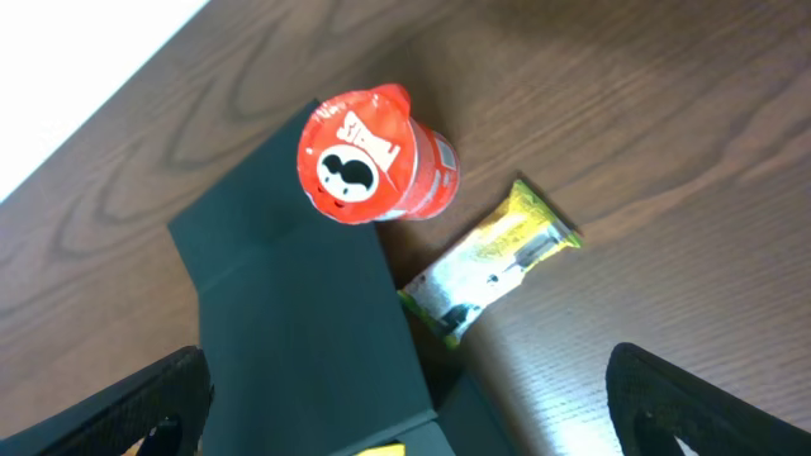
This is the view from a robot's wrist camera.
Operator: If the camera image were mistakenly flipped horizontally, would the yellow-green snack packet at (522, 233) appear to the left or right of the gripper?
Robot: left
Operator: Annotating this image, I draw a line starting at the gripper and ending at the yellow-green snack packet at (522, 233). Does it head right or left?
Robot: right
